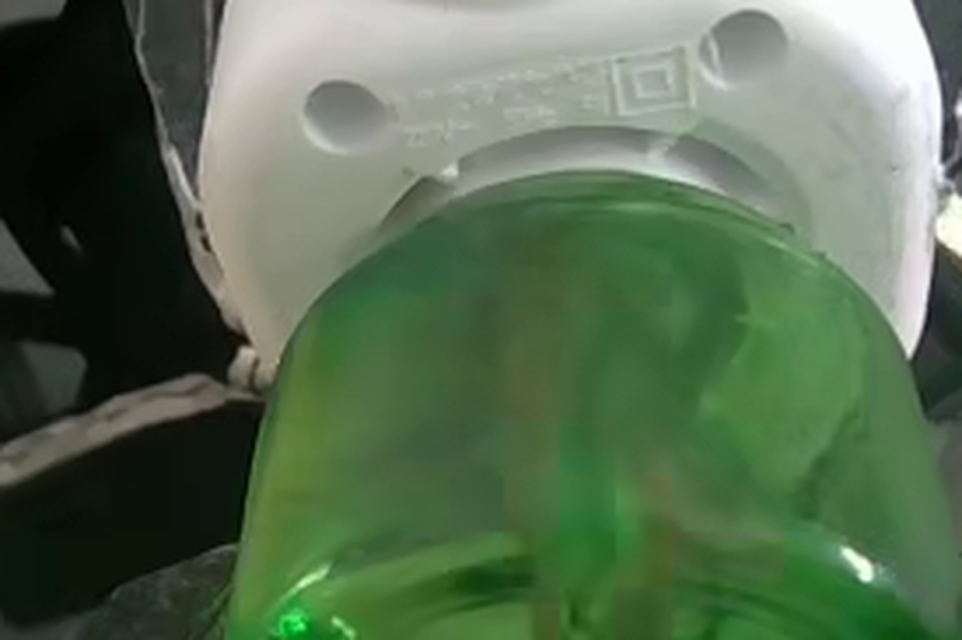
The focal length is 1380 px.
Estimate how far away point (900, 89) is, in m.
0.087
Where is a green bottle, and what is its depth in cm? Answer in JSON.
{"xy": [599, 634], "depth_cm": 7.1}
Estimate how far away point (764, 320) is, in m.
0.079
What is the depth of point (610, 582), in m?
0.069
